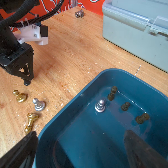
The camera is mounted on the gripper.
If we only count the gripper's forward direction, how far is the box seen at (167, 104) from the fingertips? around 8.4 centimeters
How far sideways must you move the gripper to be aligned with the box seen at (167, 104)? right by 16.7 centimeters
